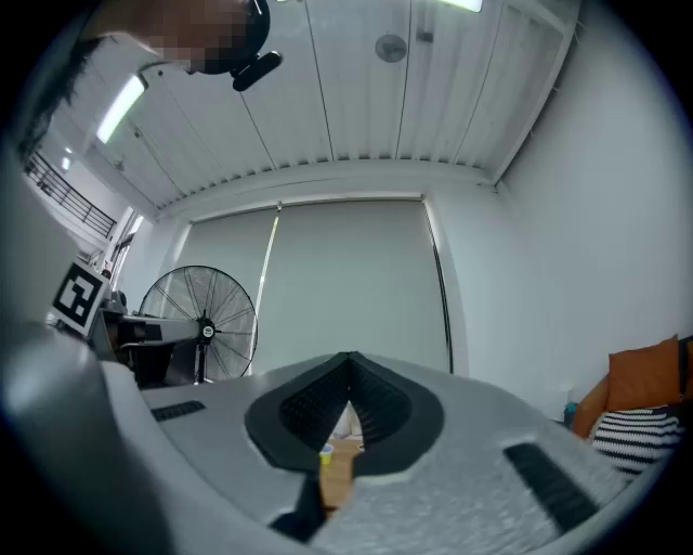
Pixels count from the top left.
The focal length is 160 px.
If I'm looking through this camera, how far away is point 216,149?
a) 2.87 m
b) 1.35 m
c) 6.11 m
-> b
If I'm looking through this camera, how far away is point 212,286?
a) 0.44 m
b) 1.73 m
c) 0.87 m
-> c
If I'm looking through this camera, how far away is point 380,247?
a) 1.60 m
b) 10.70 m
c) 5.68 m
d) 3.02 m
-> a
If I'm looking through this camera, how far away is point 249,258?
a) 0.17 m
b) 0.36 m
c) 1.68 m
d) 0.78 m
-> c
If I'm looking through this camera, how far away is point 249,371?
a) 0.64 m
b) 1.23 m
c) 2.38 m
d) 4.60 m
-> b
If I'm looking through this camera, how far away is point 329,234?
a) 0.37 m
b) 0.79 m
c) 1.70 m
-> c
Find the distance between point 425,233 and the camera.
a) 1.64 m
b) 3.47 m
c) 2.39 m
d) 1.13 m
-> a
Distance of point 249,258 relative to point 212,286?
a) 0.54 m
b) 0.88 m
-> b
